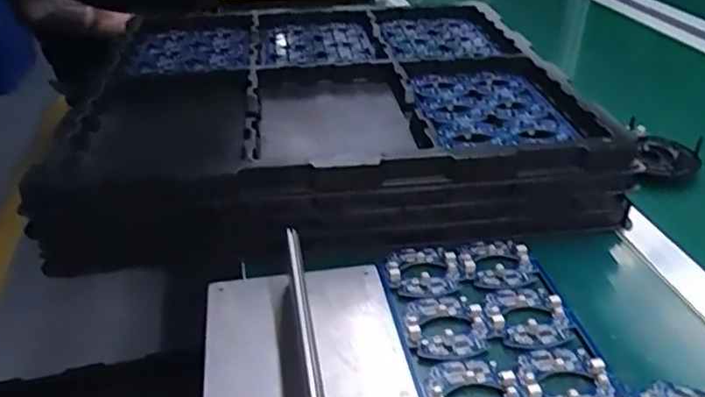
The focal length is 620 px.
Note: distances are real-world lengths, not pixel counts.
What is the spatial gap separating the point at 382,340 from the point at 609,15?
133.0 cm

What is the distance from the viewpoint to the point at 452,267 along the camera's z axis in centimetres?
52.7

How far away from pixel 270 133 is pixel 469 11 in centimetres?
44.9

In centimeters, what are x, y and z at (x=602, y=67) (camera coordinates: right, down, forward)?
(62.1, -32.6, 155.5)

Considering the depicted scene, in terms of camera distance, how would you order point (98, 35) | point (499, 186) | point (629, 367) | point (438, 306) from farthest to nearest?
1. point (98, 35)
2. point (499, 186)
3. point (438, 306)
4. point (629, 367)

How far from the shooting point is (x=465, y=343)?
1.489ft

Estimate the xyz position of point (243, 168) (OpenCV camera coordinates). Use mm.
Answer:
(-91, -25, 523)

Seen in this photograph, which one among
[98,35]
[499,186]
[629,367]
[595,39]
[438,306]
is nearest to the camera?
[629,367]

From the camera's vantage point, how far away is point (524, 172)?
53.7cm

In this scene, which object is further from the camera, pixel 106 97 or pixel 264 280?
pixel 106 97

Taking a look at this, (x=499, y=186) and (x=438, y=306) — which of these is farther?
(x=499, y=186)

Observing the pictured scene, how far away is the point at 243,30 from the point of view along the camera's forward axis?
2.877 ft

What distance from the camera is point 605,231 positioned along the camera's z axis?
59.0 centimetres

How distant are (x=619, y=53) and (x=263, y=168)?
4.243 feet

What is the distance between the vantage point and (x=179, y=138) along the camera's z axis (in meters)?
0.727

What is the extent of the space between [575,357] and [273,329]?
223 mm

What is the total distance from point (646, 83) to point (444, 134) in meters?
1.129

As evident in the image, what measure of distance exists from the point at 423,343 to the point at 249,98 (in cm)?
33.1

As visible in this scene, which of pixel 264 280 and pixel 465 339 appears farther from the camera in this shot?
pixel 264 280

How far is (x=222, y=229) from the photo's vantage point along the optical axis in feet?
1.750

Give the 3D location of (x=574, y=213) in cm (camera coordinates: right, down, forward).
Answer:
(20.5, 1.4, 57.3)

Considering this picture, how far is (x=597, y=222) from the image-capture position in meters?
0.581

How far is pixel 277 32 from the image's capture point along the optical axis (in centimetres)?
87.2
